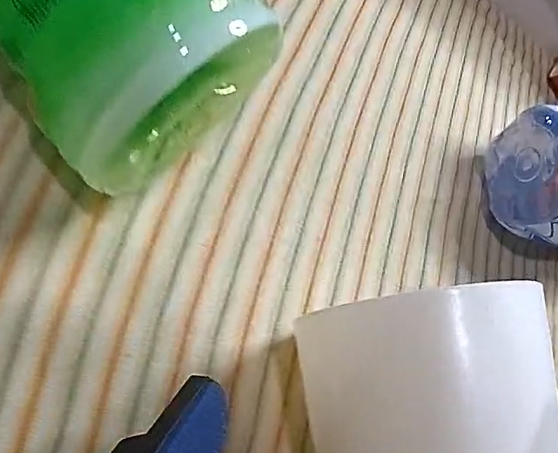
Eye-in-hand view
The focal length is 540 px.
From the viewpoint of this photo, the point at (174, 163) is 17 cm away.
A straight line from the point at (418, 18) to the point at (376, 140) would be 9 cm long.
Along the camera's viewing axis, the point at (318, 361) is 14 cm out.
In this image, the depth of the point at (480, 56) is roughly 28 cm.
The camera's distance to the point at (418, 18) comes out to 26 cm.
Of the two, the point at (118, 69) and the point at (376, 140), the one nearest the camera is the point at (118, 69).
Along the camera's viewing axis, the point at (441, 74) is 26 cm out.
